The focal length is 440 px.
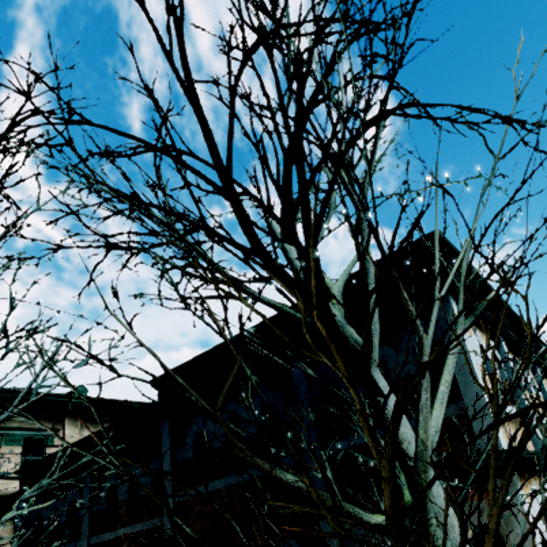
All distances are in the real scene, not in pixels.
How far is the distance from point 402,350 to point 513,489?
8.59ft

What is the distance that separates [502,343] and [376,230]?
795 cm

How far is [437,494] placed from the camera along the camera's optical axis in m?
2.56

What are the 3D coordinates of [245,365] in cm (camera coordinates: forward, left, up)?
(241, 14, -51)

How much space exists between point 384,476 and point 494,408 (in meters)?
0.46

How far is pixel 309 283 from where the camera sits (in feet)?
10.5

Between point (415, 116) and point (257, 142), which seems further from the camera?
point (257, 142)

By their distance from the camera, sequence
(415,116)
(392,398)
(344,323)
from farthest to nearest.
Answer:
(344,323), (392,398), (415,116)

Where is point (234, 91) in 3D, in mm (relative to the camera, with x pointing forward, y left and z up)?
(2740, 197, 1051)

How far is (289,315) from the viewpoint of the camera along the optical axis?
339cm

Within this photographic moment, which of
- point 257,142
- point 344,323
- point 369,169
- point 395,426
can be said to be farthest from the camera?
point 344,323

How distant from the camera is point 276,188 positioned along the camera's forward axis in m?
2.94

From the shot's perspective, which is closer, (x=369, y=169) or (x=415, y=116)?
(x=369, y=169)

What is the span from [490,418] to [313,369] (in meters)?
3.39

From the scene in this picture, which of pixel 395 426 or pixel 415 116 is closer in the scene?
pixel 395 426

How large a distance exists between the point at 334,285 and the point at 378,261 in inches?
151

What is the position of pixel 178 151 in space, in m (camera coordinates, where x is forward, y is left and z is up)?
(2.69, 0.51, 0.68)

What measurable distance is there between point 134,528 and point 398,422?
38.8 feet

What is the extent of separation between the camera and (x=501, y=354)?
27.6 feet

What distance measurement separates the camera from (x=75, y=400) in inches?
890

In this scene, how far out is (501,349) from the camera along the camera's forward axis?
8.45 metres

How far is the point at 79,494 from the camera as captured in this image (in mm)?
12986

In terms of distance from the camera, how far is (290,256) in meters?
3.71
